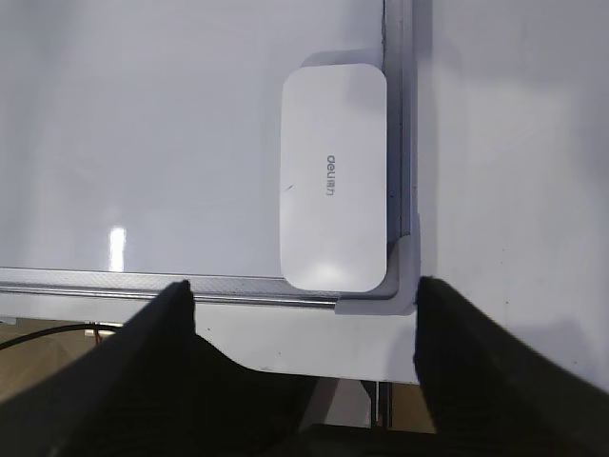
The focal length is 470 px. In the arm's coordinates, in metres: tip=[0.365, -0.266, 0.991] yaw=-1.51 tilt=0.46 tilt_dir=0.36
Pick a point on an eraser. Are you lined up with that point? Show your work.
Eraser: pixel (333, 175)
Spot straight below the gripper: (335, 258)
Offset right in the image ≈ 0.000 m
Offset up in the image ≈ 0.048 m
Image right, in the arm's axes = (cos(yaw), sin(yaw)) = (cos(-1.51), sin(-1.51)) = (0.061, -0.998)
Image up, in the arm's axes = (-sin(yaw), cos(yaw)) = (0.998, 0.061)
Move = offset right * image right + offset up * image up = 0.000 * (0.061, -0.998) + 0.048 * (0.998, 0.061) = (0.048, 0.003) m
Target = tip + move = (0.365, -0.266) + (0.048, 0.003) = (0.413, -0.263) m
Distance to move = sqrt(0.048^2 + 0.003^2) = 0.048 m
Lined up (within 0.02 m)? 0.048 >= 0.02, so no
